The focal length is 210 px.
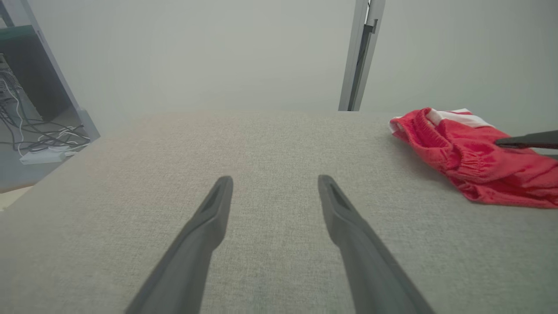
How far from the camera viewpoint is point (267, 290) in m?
0.15

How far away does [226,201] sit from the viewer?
0.09 m

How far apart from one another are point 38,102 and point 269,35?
1268 mm

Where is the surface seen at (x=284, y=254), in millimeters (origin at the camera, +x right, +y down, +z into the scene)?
(5, 79, 170)

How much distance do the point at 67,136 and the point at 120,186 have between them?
4.177 feet

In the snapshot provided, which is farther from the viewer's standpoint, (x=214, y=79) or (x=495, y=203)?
(x=214, y=79)

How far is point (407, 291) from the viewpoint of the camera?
0.05m

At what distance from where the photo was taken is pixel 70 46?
61.0 cm

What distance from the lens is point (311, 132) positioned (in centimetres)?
32.8

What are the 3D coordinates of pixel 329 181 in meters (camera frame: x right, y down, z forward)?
(0.023, 0.013, 0.096)

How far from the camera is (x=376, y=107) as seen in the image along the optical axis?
688mm

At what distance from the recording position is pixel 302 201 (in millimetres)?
211

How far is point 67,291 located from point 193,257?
0.17 metres

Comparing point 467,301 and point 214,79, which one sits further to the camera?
point 214,79

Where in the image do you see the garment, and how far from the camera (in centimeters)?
(471, 157), 19.7 centimeters

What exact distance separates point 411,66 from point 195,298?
733 millimetres

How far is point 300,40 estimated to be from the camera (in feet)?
1.91

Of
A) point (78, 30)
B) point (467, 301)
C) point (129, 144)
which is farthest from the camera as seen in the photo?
point (78, 30)
